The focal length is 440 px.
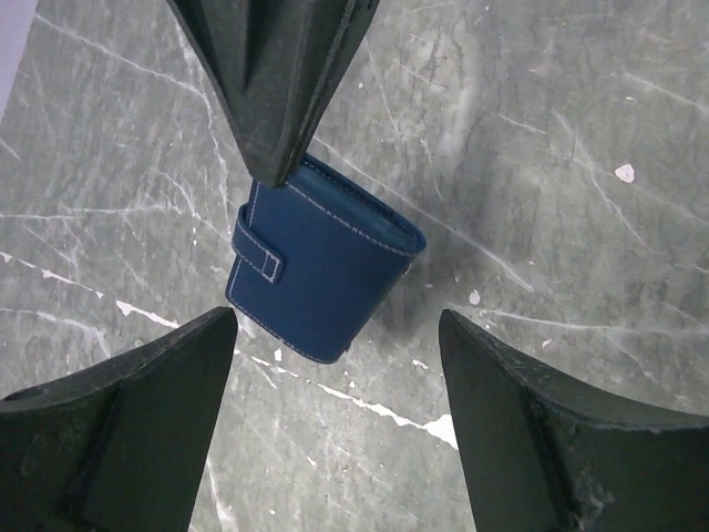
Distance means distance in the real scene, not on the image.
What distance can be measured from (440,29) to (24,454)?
31.7 centimetres

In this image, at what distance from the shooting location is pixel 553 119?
25.6 centimetres

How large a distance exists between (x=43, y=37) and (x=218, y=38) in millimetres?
498

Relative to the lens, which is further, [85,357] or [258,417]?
[85,357]

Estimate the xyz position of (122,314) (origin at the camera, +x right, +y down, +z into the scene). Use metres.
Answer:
(-0.202, 0.040, 0.378)

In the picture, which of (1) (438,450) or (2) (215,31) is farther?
(1) (438,450)

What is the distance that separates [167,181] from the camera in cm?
37.8

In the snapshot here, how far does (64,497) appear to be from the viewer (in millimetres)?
72

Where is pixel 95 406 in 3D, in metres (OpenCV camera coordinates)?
(-0.047, 0.025, 0.078)

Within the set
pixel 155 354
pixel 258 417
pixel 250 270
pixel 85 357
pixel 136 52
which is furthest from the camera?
pixel 136 52

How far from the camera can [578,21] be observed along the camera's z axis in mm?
257

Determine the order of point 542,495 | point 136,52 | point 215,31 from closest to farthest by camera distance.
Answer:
point 542,495 < point 215,31 < point 136,52

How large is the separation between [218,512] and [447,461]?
17.4cm

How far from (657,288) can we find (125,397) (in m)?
0.246

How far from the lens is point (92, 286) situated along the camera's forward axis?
0.398m

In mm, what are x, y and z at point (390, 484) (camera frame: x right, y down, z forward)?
(23, 132, 265)

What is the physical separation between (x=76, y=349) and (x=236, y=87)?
0.352m

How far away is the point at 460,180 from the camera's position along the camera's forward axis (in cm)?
27.3

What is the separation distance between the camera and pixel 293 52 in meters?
0.138

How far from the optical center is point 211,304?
0.339 meters

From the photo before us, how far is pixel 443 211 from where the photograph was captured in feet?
0.901

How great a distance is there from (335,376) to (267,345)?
58 millimetres

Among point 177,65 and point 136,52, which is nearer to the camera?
point 177,65
